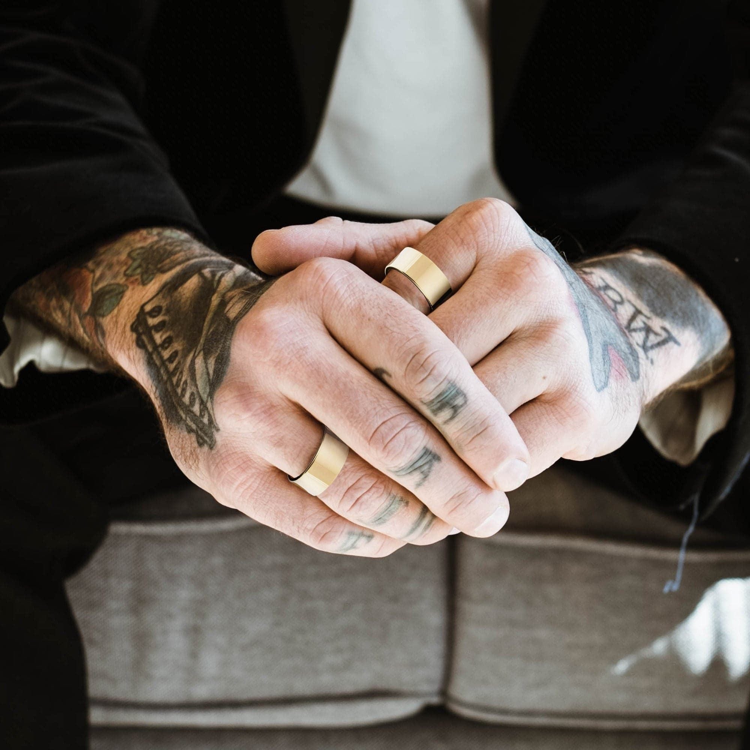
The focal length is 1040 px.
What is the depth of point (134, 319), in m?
0.381
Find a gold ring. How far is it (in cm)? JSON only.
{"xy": [323, 465], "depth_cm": 34.2}
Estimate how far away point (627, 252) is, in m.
0.429
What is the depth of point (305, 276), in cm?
34.2
